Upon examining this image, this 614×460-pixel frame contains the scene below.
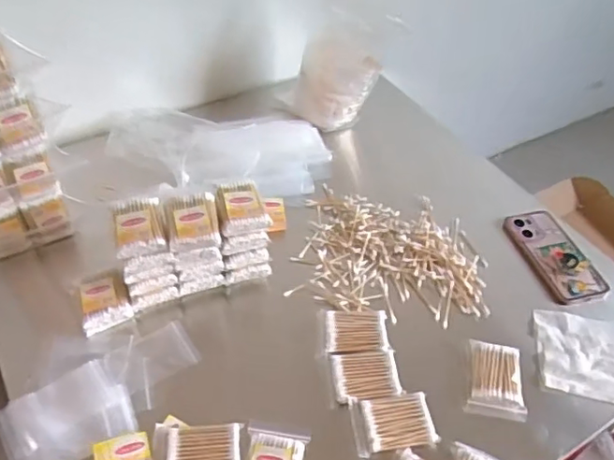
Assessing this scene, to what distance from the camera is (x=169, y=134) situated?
2.799 ft

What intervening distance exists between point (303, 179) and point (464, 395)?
15.42 inches

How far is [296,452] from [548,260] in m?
0.44

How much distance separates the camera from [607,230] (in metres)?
1.31

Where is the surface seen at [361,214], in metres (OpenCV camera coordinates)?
(0.079, -0.022, 0.832)

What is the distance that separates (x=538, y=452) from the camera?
631 mm

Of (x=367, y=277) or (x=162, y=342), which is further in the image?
(x=367, y=277)

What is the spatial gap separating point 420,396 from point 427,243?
0.752ft

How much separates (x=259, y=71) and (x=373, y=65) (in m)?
0.22

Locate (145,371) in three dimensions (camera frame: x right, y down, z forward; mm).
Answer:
(-187, 164, 663)

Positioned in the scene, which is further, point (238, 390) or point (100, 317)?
point (238, 390)

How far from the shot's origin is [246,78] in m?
1.00

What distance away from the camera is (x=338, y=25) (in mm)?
933

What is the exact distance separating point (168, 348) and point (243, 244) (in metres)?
0.15

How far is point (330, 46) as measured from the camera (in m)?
0.92

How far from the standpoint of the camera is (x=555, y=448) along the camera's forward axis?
0.64 meters

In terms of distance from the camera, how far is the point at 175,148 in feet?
2.69

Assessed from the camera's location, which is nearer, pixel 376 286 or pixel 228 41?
pixel 376 286

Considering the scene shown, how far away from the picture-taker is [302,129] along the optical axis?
913 mm

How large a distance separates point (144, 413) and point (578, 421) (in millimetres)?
489

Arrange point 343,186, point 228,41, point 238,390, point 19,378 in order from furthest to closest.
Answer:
point 343,186, point 228,41, point 238,390, point 19,378

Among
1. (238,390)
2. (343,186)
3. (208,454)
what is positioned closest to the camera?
(208,454)

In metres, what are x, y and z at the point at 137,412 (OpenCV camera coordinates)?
(-0.186, 0.200, 0.628)
